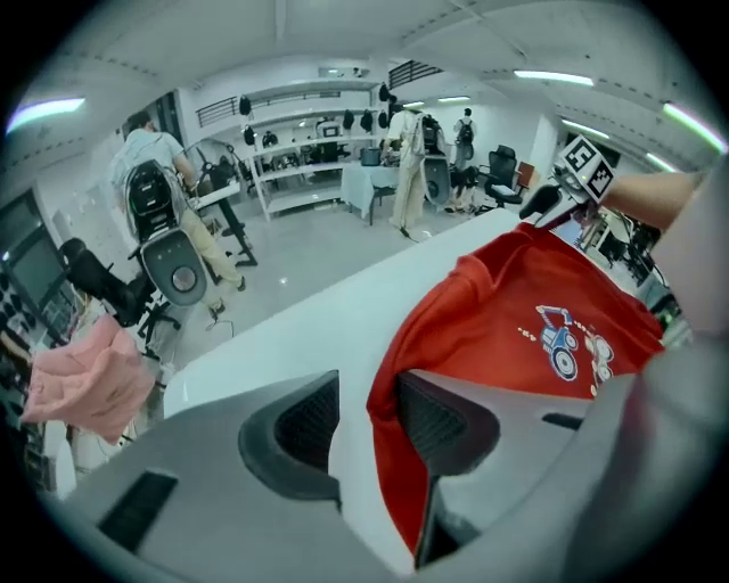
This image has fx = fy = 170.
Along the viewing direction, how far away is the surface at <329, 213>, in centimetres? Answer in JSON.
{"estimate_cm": 236.1}
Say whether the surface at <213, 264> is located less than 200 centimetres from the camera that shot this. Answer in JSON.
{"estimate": true}
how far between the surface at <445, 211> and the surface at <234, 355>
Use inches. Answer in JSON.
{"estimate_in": 115.3}
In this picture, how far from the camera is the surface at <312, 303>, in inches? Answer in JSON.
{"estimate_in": 7.4}
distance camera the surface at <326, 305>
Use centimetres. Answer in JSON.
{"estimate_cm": 18.5}
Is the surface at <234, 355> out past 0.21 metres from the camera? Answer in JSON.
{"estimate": false}
